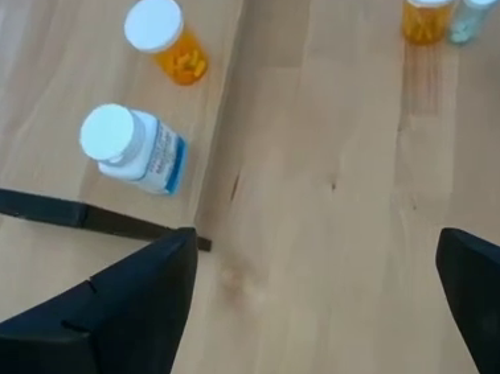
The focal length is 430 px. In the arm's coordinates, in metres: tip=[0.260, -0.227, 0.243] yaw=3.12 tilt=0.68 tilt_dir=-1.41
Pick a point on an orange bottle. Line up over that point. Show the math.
Orange bottle: pixel (159, 35)
Spot straight below the gripper: (337, 300)
Gap right in the picture ~ -0.117 m
Gap up in the picture ~ 0.183 m
Picture right, in the arm's axes = (cos(yaw), sin(yaw)) = (cos(3.12), sin(3.12)) = (-1.000, 0.022)
Picture up, in the arm's axes = (-sin(yaw), cos(yaw)) = (-0.022, -1.000)
Move = gap right * picture right + gap up * picture up = -0.117 * (-1.000, 0.022) + 0.183 * (-0.022, -1.000) = (0.113, -0.186) m
Target = tip + move = (0.260, -0.227) + (0.113, -0.186) = (0.373, -0.413) m
Distance to move = sqrt(0.113**2 + (-0.186)**2) = 0.218 m
Lined up before the move (within 0.02 m)? 0.218 >= 0.02, so no
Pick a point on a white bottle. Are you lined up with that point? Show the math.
White bottle: pixel (138, 149)
Spot straight below the gripper: (337, 300)
Gap right in the picture ~ -0.126 m
Gap up in the picture ~ 0.094 m
Picture right, in the arm's axes = (cos(yaw), sin(yaw)) = (cos(3.12), sin(3.12)) = (-1.000, 0.022)
Picture up, in the arm's axes = (-sin(yaw), cos(yaw)) = (-0.022, -1.000)
Move = gap right * picture right + gap up * picture up = -0.126 * (-1.000, 0.022) + 0.094 * (-0.022, -1.000) = (0.124, -0.097) m
Target = tip + move = (0.260, -0.227) + (0.124, -0.097) = (0.384, -0.324) m
Distance to move = sqrt(0.124**2 + (-0.097)**2) = 0.157 m
Lined up (within 0.02 m)? 0.157 >= 0.02, so no
